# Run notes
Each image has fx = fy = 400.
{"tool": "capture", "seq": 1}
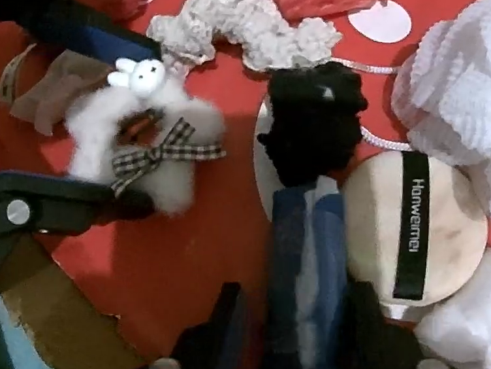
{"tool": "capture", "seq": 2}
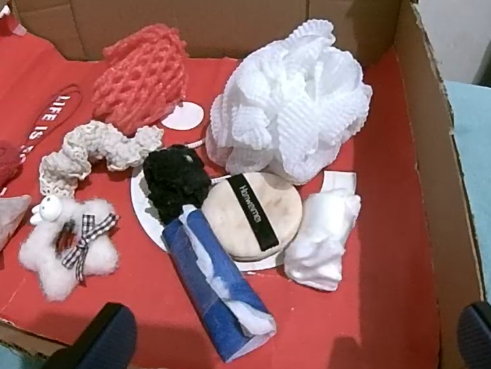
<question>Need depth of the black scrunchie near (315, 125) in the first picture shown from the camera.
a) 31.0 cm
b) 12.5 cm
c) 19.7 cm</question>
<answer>b</answer>
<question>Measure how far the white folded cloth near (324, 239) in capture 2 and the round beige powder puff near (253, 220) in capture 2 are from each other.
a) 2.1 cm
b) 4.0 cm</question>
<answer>b</answer>
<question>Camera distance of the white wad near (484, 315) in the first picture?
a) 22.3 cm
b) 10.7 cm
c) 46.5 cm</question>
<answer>b</answer>
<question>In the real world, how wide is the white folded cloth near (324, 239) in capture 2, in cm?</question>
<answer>2.4 cm</answer>
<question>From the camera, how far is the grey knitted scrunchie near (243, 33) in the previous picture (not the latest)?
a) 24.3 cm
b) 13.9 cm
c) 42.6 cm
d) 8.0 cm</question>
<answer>b</answer>
